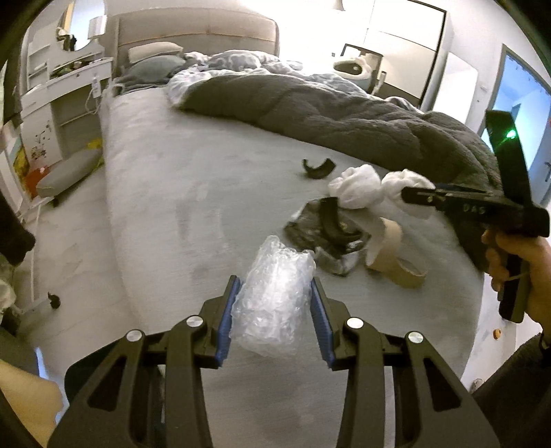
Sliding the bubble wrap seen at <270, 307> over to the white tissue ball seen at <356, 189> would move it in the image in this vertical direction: up.
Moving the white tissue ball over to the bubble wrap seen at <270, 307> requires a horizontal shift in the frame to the left.
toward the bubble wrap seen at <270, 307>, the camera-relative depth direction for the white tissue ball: closer
